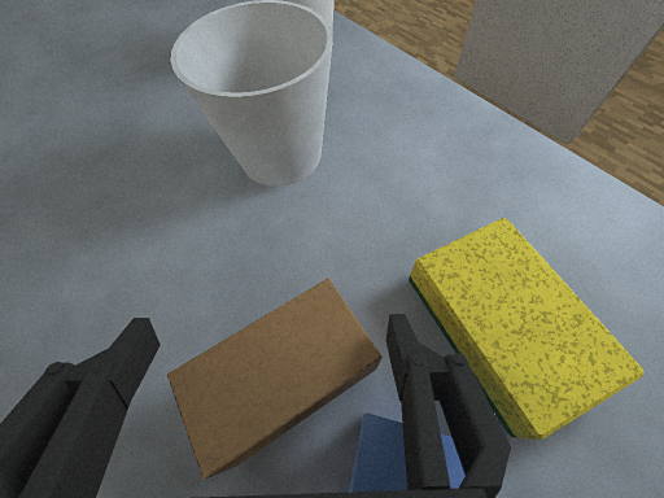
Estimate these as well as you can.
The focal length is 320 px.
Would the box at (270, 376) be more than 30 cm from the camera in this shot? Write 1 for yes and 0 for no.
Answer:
0
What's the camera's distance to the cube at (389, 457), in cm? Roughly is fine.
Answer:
The depth is 12 cm.
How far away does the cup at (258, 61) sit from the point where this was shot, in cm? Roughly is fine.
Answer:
Somewhere near 23 cm.
